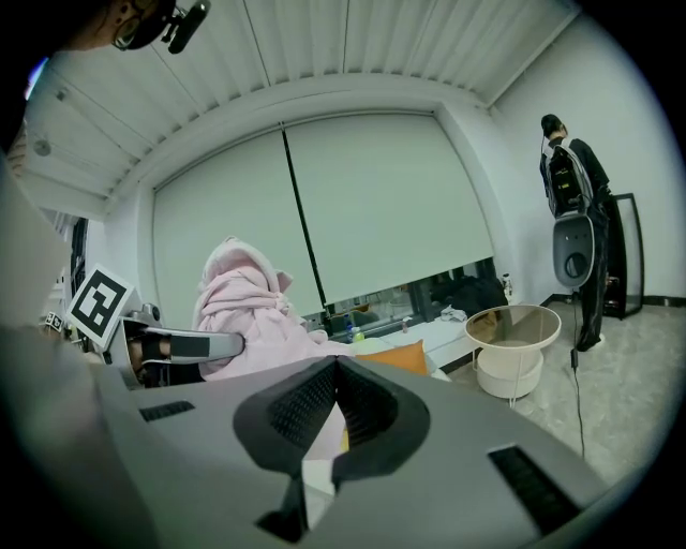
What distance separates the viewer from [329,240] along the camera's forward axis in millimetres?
1162

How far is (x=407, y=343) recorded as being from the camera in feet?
3.454

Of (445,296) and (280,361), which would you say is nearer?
(280,361)

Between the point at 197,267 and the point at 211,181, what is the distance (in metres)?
0.801

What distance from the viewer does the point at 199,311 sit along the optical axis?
0.566 feet

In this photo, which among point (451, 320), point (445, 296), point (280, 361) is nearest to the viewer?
point (280, 361)

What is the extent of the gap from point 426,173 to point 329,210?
37.53 inches

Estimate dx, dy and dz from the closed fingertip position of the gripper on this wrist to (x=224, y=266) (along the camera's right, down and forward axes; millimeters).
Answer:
(-154, -65, 88)

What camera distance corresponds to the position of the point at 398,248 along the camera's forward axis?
1181 mm

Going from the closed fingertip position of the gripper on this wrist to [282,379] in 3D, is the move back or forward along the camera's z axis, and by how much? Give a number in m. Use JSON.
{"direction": "back", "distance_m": 0.029}

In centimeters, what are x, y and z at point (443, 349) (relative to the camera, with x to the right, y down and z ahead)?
(71.8, 52.6, 98.1)

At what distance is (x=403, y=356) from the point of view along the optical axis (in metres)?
0.660

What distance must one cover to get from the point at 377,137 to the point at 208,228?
5.608 ft

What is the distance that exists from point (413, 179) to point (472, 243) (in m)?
0.777

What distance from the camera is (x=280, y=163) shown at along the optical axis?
116.6cm

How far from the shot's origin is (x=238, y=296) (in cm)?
18.1

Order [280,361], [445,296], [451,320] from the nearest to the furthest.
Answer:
[280,361]
[451,320]
[445,296]

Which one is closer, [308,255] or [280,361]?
[280,361]

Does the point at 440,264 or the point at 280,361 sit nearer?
the point at 280,361

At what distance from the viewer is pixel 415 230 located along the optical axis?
119.3cm

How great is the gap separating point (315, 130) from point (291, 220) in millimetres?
936

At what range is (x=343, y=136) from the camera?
120.0 centimetres

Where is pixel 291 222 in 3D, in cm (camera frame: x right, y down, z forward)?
(-38.0, -39.3, 115.3)

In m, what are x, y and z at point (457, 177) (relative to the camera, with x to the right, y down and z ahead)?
(1.119, -0.946, 1.237)

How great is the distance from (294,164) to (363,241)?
2.878 feet

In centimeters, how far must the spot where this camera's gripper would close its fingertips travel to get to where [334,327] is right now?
155.0

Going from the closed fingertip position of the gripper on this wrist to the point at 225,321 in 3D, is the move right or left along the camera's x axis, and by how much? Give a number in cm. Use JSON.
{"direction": "left", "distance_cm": 13.4}
